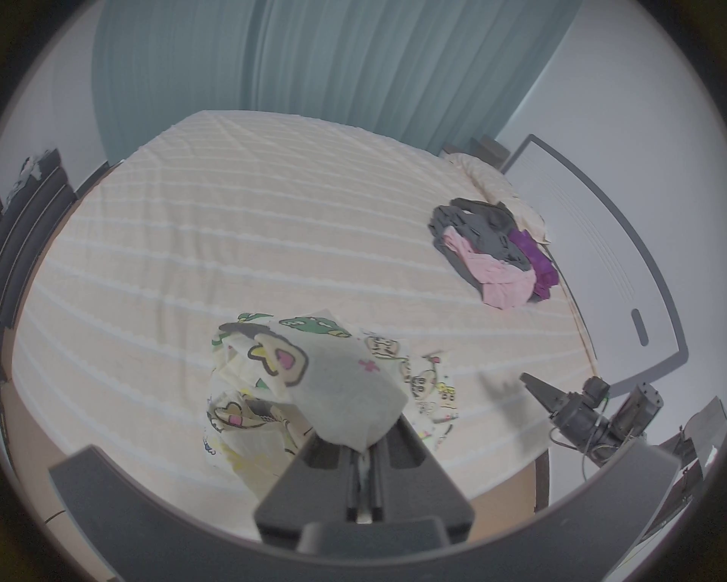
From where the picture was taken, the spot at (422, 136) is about 114.9cm away.
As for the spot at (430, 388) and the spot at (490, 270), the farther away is the spot at (490, 270).
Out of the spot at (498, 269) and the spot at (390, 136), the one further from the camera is the spot at (390, 136).
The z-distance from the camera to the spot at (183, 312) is 23.2cm.
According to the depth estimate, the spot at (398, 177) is 64.7cm from the camera.
